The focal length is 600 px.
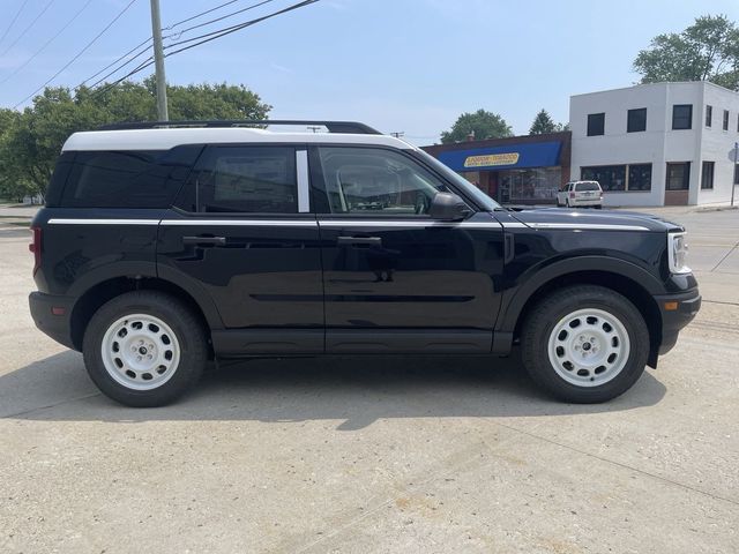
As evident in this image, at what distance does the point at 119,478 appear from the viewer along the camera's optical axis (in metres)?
3.30

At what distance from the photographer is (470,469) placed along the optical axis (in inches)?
132

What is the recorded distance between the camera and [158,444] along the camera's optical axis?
12.2ft

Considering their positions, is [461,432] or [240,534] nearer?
[240,534]

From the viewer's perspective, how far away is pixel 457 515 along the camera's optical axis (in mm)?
2904

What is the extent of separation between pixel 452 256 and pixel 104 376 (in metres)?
2.61

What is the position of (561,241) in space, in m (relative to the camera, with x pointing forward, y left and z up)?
(4.15, -1.32, 0.24)

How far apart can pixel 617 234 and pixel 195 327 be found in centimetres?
304

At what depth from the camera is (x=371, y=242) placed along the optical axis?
416cm

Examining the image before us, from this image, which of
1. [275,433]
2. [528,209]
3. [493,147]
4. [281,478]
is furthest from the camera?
[493,147]

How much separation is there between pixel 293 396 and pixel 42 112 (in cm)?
3031

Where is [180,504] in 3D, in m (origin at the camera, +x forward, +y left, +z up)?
(3.03, 0.95, -1.14)

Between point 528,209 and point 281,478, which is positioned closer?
point 281,478

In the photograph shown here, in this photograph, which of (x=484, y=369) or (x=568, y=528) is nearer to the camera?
(x=568, y=528)

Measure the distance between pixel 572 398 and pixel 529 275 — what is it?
0.95m

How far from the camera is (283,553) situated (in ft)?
8.62

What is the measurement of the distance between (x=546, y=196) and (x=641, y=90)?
849 centimetres

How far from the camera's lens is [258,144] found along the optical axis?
4285 millimetres

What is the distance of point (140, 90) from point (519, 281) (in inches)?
1322

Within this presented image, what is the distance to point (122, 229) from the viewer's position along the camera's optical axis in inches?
165

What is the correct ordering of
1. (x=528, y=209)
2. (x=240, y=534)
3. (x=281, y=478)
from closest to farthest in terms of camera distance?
(x=240, y=534) → (x=281, y=478) → (x=528, y=209)

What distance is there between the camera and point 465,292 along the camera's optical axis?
13.8ft

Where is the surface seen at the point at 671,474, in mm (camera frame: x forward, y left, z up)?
(3256, -1630, -1069)
